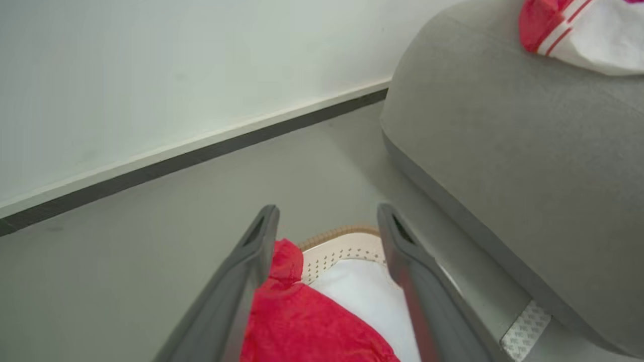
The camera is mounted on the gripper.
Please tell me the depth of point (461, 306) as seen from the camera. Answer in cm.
6.1 cm.

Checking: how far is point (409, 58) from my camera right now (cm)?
Approximately 40.3 cm.

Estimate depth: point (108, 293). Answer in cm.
Maybe 38.8 cm.

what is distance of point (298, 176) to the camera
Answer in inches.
That's 22.4 in.

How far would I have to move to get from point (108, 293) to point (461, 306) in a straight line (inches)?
They're about 20.7 in apart.

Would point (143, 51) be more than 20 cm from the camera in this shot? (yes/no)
yes

